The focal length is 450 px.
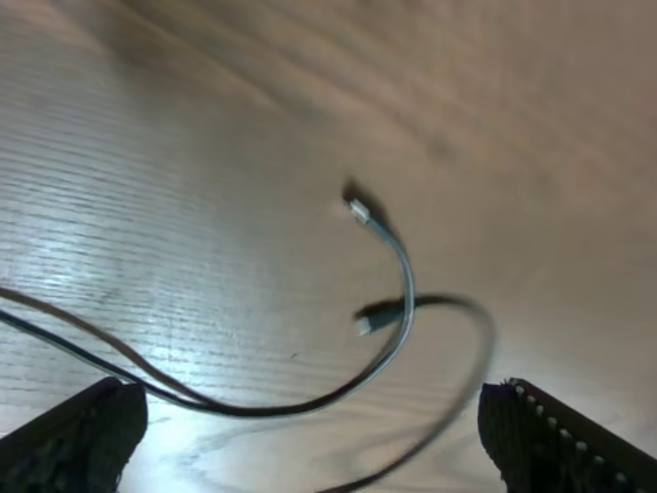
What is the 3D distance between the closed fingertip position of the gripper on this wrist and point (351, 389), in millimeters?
209

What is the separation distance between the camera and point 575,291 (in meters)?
0.341

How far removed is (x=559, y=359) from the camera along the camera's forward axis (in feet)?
1.200

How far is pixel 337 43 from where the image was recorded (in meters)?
0.209

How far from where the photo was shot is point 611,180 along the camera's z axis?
0.310 metres

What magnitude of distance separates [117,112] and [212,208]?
5.9 cm

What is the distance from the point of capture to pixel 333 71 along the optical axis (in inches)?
8.39

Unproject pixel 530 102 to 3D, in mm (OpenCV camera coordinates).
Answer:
(117, -84, 261)

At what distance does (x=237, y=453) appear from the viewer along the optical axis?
0.920ft

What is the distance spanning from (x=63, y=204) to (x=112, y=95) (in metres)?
0.053

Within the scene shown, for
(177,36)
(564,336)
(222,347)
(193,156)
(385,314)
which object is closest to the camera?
(177,36)

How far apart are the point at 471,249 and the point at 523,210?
0.142 feet

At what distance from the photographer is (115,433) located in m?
0.091

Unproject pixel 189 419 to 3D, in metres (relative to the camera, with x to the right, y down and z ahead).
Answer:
(-0.081, 0.101, 0.257)

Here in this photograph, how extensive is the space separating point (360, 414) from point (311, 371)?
58 mm

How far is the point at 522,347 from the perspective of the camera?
34.3cm

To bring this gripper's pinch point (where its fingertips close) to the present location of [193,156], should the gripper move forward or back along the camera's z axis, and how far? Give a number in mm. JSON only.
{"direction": "forward", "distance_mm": 109}

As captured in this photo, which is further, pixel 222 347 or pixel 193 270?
pixel 222 347

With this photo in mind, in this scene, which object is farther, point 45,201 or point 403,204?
point 403,204

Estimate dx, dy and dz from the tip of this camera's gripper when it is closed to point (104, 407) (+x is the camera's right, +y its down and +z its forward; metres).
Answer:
(-0.040, -0.002, -0.010)

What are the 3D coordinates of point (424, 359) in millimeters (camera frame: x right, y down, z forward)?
(66, 78, 309)

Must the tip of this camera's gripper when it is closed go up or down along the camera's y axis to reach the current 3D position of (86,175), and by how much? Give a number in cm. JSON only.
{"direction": "up", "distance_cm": 6.5}

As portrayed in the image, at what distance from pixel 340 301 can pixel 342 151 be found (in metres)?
0.089

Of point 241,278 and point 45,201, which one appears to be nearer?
point 45,201

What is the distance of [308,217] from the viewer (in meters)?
0.237

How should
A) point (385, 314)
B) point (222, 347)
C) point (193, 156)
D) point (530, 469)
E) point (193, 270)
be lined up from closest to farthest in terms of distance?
1. point (530, 469)
2. point (193, 156)
3. point (193, 270)
4. point (222, 347)
5. point (385, 314)

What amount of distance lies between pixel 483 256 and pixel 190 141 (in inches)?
7.70
